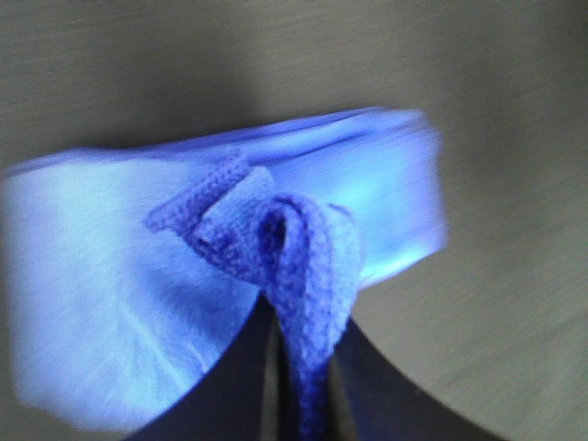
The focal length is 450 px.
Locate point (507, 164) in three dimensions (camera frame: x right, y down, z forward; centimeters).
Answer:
(13.6, -2.2, 28.9)

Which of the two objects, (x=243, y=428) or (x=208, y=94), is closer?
(x=243, y=428)

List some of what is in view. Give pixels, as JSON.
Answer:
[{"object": "stitched towel", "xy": [302, 258]}]

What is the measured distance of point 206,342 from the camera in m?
0.187

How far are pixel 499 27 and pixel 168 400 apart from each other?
0.278 metres

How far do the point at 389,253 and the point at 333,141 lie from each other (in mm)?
68

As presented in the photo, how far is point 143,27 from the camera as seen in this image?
20.6 cm

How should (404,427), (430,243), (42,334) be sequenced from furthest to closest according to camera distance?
(430,243) > (42,334) > (404,427)

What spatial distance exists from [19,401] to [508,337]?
0.273m

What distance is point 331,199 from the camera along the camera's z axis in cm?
23.1

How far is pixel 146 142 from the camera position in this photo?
8.12 inches

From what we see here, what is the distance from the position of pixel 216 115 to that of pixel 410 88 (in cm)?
11.4

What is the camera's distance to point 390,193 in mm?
245

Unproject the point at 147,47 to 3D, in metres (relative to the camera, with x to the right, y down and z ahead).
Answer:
(-0.066, -0.069, 0.207)

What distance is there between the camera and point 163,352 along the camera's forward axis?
0.619 ft

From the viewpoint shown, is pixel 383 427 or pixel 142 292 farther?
pixel 142 292

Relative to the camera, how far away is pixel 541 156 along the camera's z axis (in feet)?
0.984

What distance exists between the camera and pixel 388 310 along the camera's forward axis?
0.259 meters
